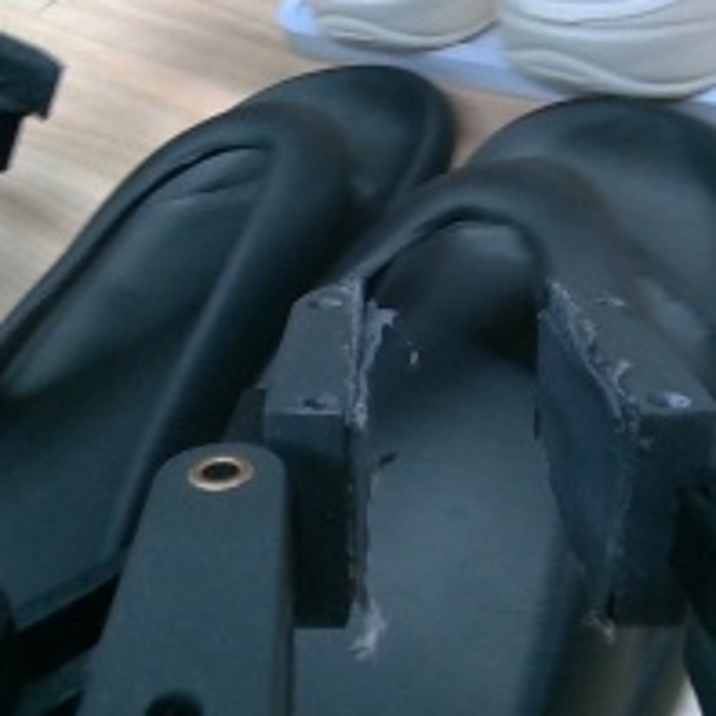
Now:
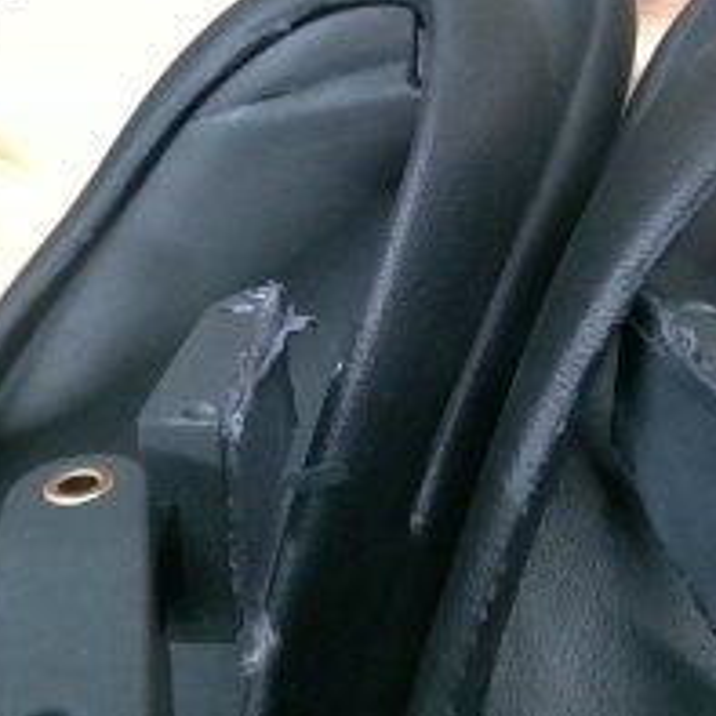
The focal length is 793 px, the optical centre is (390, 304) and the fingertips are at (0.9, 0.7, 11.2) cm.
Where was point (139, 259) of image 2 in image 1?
[104, 294]
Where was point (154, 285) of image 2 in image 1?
[114, 310]
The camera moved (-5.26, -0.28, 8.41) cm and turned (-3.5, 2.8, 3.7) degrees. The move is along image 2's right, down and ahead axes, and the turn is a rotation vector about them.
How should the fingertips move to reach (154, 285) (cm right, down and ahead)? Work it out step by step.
Match in image 1: (114, 310)
Lens distortion: small
Without the rotation = (114, 310) rotated by (3.5, -2.8, -3.7) degrees = (69, 281)
Disparity in x = 69 − 154 = -85 px
Pixels from centre = 69 − 390 = -321 px
Depth = (focal length × move right − pixels from centre × move ahead) ÷ disparity = (793 × (-5.26) − (-321) × 8.41) ÷ (-85) = (-4171.18 − (-2699.61)) ÷ (-85) = -1471.57 ÷ (-85) = 17.3 cm
Right of the camera = (x − centre x) × depth ÷ focal length = (154 − 390) × 17.3 ÷ 793 = -5.1 cm
Down from the camera = (y − centre y) × depth ÷ focal length = (285 − 304) × 17.3 ÷ 793 = -0.4 cm
From the fingertips = (right, down, depth) − fingertips = (-5.1, -0.4, 17.3) − (0.9, 0.7, 11.2) = (-6.0, -1.1, 6.1) cm
Would the fingertips close on that exact spot? no
